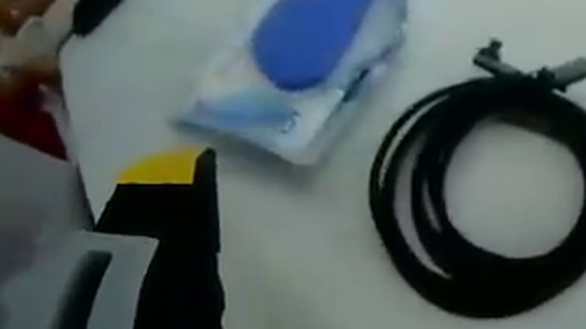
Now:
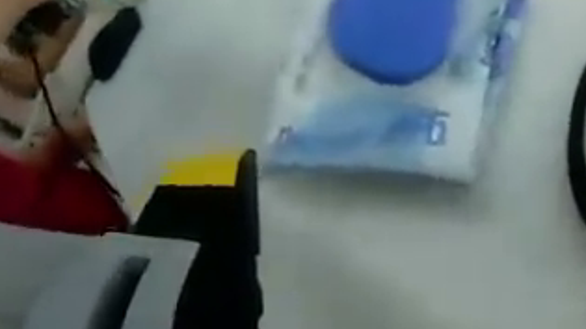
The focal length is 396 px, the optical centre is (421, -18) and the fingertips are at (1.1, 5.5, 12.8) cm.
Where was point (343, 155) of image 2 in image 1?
[227, 126]
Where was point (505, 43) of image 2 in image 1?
[367, 78]
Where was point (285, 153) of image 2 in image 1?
[193, 116]
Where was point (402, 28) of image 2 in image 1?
[305, 49]
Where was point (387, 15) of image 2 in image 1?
[299, 37]
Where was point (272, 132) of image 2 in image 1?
[190, 101]
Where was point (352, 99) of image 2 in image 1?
[251, 91]
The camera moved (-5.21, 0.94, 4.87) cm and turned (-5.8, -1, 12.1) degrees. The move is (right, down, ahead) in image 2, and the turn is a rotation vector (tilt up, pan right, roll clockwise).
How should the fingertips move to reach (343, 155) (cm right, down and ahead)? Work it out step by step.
Same point in image 1: (227, 126)
Lens distortion: too large to triangulate
Depth by eye: about 13.9 cm
Right of the camera: about -3.0 cm
Down from the camera: about 6.6 cm
From the fingertips = (right, down, depth) - fingertips = (-3.0, 6.6, 13.9) - (1.1, 5.5, 12.8) = (-4.1, 1.1, 1.1) cm
Is that point where the fingertips would close? maybe
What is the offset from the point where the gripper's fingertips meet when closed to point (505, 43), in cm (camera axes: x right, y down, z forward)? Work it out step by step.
Same point in image 1: (367, 78)
Lens distortion: small
Without the rotation = (367, 78) rotated by (5.8, 1, -12.1) degrees = (392, 45)
Shift in x = 392 - 505 = -113 px
Pixels from centre = 392 - 421 = -29 px
Depth = (focal length * move right - pixels from centre * move ahead) / shift = (396 * (-5.21) - (-29) * 4.87) / (-113) = (-2063.16 - (-141.23)) / (-113) = -1921.93 / (-113) = 17.0 cm
Right of the camera = (x - centre x) * depth / focal length = (505 - 421) * 17.0 / 396 = 3.6 cm
Down from the camera = (y - centre y) * depth / focal length = (43 - (-18)) * 17.0 / 396 = 2.6 cm
From the fingertips = (right, down, depth) - fingertips = (3.6, 2.6, 17.0) - (1.1, 5.5, 12.8) = (2.5, -2.9, 4.2) cm
Is that point where the fingertips would close? no
